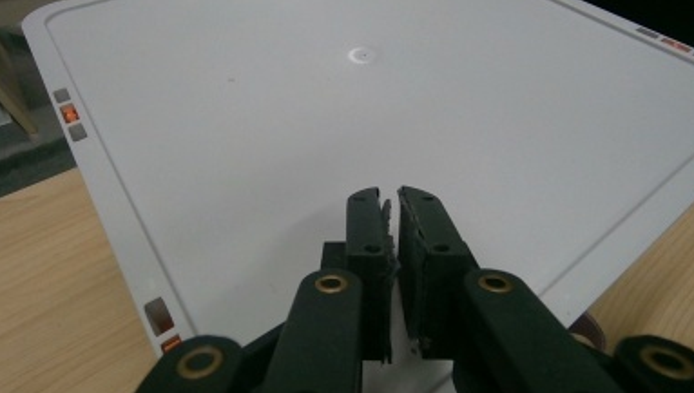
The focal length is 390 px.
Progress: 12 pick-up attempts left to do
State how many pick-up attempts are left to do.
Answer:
12 attempts
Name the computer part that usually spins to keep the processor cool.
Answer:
A fan
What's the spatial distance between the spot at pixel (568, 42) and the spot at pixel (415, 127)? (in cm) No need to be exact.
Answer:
That's roughly 10 cm.
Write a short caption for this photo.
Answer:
A black gripper hovers over a large white panel on a wooden surface.
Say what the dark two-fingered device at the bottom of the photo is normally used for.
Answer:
Grasping and holding objects
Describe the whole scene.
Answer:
A large, pale, flat panel with rounded corners and a raised rim fills most of the view, with small orange and grey parts along its edges. It rests on a light wood-grain surface. The two dark jaws of a gripper reach in from the bottom, nearly closed.
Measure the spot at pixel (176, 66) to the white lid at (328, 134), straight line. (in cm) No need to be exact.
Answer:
roughly 8 cm
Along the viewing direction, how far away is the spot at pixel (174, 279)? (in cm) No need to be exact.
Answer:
It's 11 cm away.
